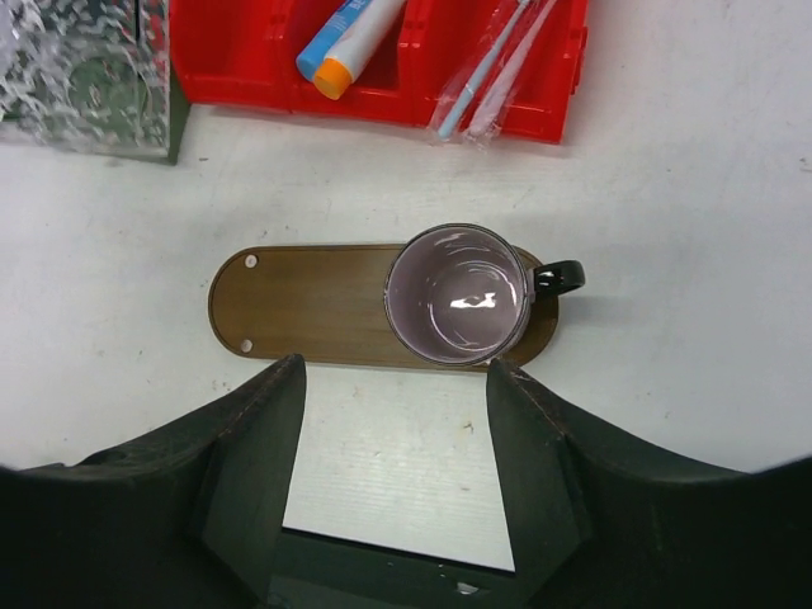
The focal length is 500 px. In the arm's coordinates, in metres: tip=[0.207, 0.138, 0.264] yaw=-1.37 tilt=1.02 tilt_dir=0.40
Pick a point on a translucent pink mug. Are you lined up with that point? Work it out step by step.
Translucent pink mug: at (461, 291)
Going straight down, the gripper lands at: (476, 364)
Gap right in the picture: about -0.024 m
Gap up in the picture: about 0.056 m
Picture right, in the arm's axes = (cos(yaw), sin(yaw)) = (cos(-1.37), sin(-1.37)) = (0.199, -0.980)
Picture up, in the arm's axes = (-sin(yaw), cos(yaw)) = (0.980, 0.199)
Move = gap right * picture right + gap up * picture up = -0.024 * (0.199, -0.980) + 0.056 * (0.980, 0.199) = (0.050, 0.035) m
Goal = tip + move = (0.207, 0.138) + (0.050, 0.035) = (0.257, 0.173) m
Length of the move = sqrt(0.050^2 + 0.035^2) = 0.061 m
Lined up (within 0.02 m)? 0.061 >= 0.02, so no
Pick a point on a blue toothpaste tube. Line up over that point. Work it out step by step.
Blue toothpaste tube: at (311, 57)
Going straight down, the gripper lands at: (476, 364)
Gap right in the picture: about -0.142 m
Gap up in the picture: about 0.251 m
Picture right, in the arm's axes = (cos(yaw), sin(yaw)) = (cos(-1.37), sin(-1.37)) = (0.199, -0.980)
Picture up, in the arm's axes = (-sin(yaw), cos(yaw)) = (0.980, 0.199)
Move = gap right * picture right + gap up * picture up = -0.142 * (0.199, -0.980) + 0.251 * (0.980, 0.199) = (0.218, 0.189) m
Goal = tip + move = (0.207, 0.138) + (0.218, 0.189) = (0.425, 0.327) m
Length of the move = sqrt(0.218^2 + 0.189^2) = 0.289 m
Lined up before the move (within 0.02 m)? 0.289 >= 0.02, so no
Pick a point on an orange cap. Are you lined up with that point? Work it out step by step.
Orange cap: at (334, 79)
Going straight down, the gripper lands at: (476, 364)
Gap right in the picture: about -0.117 m
Gap up in the picture: about 0.225 m
Picture right, in the arm's axes = (cos(yaw), sin(yaw)) = (cos(-1.37), sin(-1.37)) = (0.199, -0.980)
Picture up, in the arm's axes = (-sin(yaw), cos(yaw)) = (0.980, 0.199)
Move = gap right * picture right + gap up * picture up = -0.117 * (0.199, -0.980) + 0.225 * (0.980, 0.199) = (0.197, 0.159) m
Goal = tip + move = (0.207, 0.138) + (0.197, 0.159) = (0.404, 0.297) m
Length of the move = sqrt(0.197^2 + 0.159^2) = 0.253 m
Lined up (within 0.02 m)? 0.253 >= 0.02, so no
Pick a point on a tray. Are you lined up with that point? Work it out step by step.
Tray: at (308, 301)
Going straight down, the gripper lands at: (476, 364)
Gap right in the picture: about -0.156 m
Gap up in the picture: about 0.052 m
Picture right, in the arm's axes = (cos(yaw), sin(yaw)) = (cos(-1.37), sin(-1.37)) = (0.199, -0.980)
Picture up, in the arm's axes = (-sin(yaw), cos(yaw)) = (0.980, 0.199)
Move = gap right * picture right + gap up * picture up = -0.156 * (0.199, -0.980) + 0.052 * (0.980, 0.199) = (0.020, 0.163) m
Goal = tip + move = (0.207, 0.138) + (0.020, 0.163) = (0.227, 0.301) m
Length of the move = sqrt(0.020^2 + 0.163^2) = 0.164 m
Lined up (within 0.02 m)? 0.164 >= 0.02, so no
